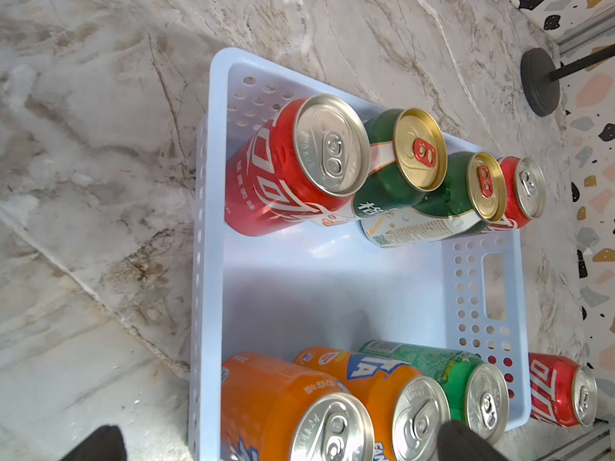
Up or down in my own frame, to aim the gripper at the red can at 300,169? up
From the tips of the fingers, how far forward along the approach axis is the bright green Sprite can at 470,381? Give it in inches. approximately 4 inches
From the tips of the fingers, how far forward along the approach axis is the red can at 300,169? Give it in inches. approximately 4 inches
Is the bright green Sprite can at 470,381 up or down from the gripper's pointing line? down
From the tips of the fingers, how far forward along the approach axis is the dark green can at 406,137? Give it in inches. approximately 6 inches
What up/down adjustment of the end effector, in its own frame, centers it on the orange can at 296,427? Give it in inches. down by 2 inches
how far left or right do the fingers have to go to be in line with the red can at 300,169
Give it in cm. right by 1 centimetre
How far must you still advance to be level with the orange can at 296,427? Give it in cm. approximately 4 centimetres
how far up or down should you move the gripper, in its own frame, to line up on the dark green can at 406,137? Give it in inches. up by 2 inches
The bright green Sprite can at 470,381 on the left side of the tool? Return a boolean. false
